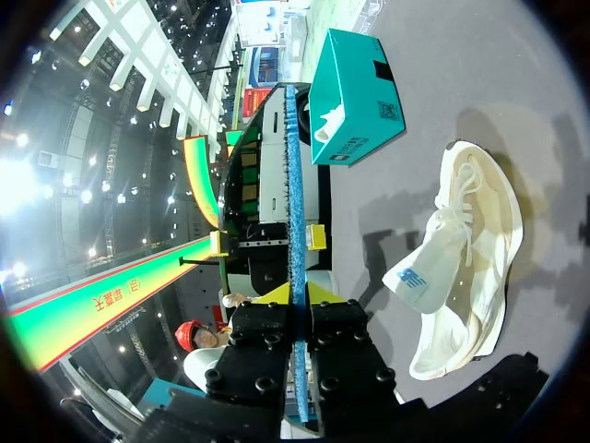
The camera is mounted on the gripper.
Please compare the point at x=301, y=113 and the point at x=382, y=296 and say which is nearer to the camera. -> the point at x=382, y=296
How far does the camera sit from the point at x=353, y=169? -> 65.4 centimetres
The point at x=240, y=282 — depth? -> 261.7 centimetres
Which lies at a shorter distance from the camera: the point at x=359, y=129 or the point at x=165, y=129? -> the point at x=359, y=129
Estimate depth: the point at x=460, y=269. -> 12.2 centimetres
What distance is there between the point at x=460, y=269 and the point at x=353, y=169? -> 57.0 centimetres
